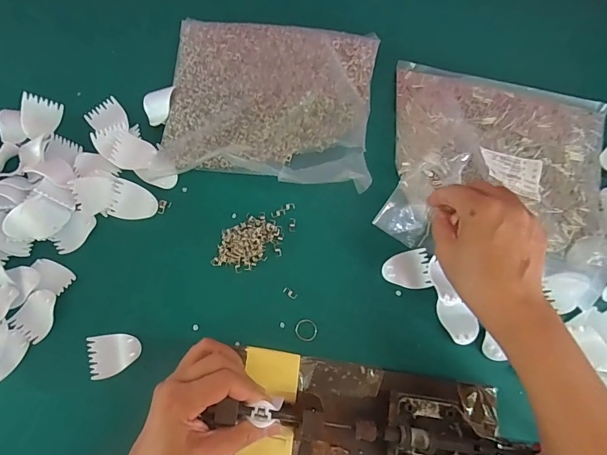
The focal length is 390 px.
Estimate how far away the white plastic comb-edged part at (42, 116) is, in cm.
42.0
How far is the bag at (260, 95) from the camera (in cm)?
42.7
